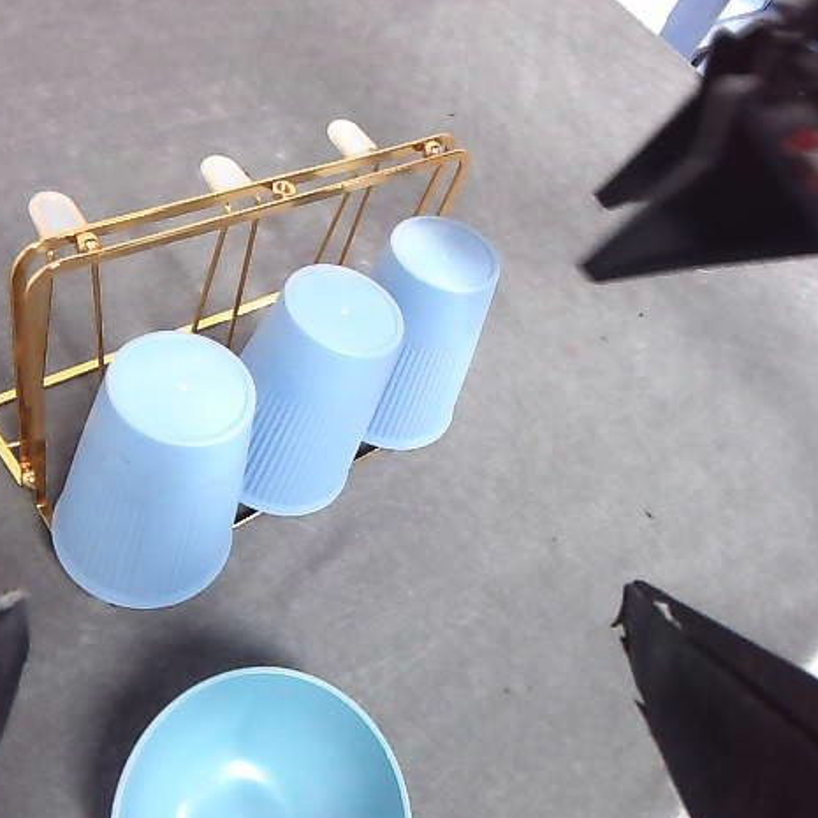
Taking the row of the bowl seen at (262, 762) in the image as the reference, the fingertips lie above it.
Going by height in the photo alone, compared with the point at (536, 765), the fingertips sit higher.
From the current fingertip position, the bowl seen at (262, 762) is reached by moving 0.030 m left, 0.205 m down and 0.184 m forward.
